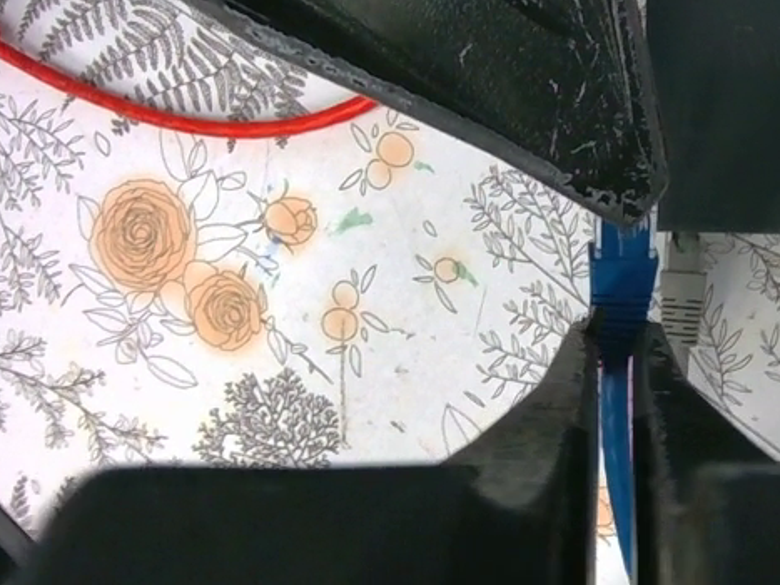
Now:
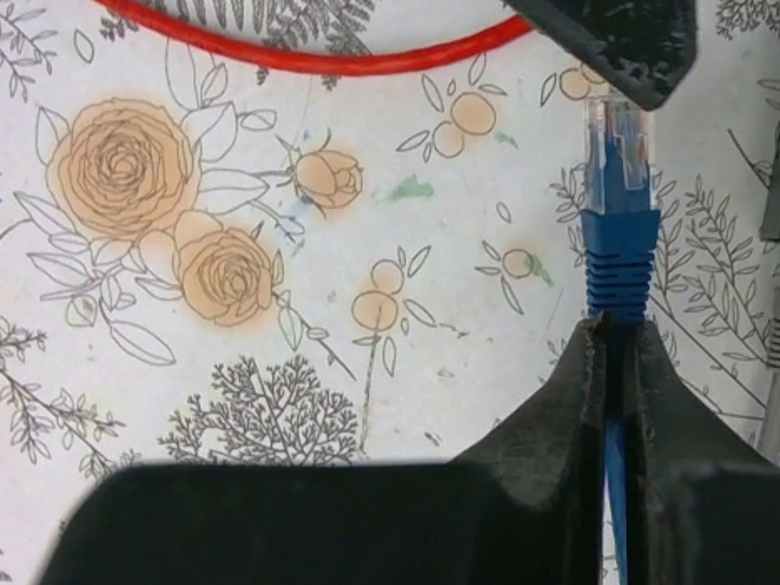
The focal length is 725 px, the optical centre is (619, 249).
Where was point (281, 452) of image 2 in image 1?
[283, 448]
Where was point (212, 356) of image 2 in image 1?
[223, 376]
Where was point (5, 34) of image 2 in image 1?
[49, 143]
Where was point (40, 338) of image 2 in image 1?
[101, 376]
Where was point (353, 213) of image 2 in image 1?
[313, 246]
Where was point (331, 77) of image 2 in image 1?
[282, 138]
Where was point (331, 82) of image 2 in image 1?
[283, 142]
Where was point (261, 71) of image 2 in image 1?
[229, 141]
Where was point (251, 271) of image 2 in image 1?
[243, 304]
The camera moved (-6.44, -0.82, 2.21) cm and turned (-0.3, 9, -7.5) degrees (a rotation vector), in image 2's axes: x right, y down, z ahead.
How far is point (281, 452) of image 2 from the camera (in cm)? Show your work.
Same point in image 1: (283, 448)
Lens distortion: small
With the camera's turn undone = (283, 448) rotated by (0.3, -9, 7.5) degrees = (107, 405)
Parallax in x = 107 - 281 = -174 px
Pixels from centre = 107 - 619 = -512 px
Depth = (focal length * move right - pixels from centre * move ahead) / parallax = (725 * (-6.44) - (-512) * 2.21) / (-174) = (-4669 - (-1131.52)) / (-174) = -3537.48 / (-174) = 20.3 cm
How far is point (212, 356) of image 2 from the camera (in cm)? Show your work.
Same point in image 1: (223, 376)
Lens distortion: small
With the camera's turn undone = (223, 376) rotated by (0.3, -9, 7.5) degrees = (45, 319)
Parallax in x = 45 - 212 = -167 px
Pixels from centre = 45 - 619 = -574 px
Depth = (focal length * move right - pixels from centre * move ahead) / parallax = (725 * (-6.44) - (-574) * 2.21) / (-167) = (-4669 - (-1268.54)) / (-167) = -3400.46 / (-167) = 20.4 cm
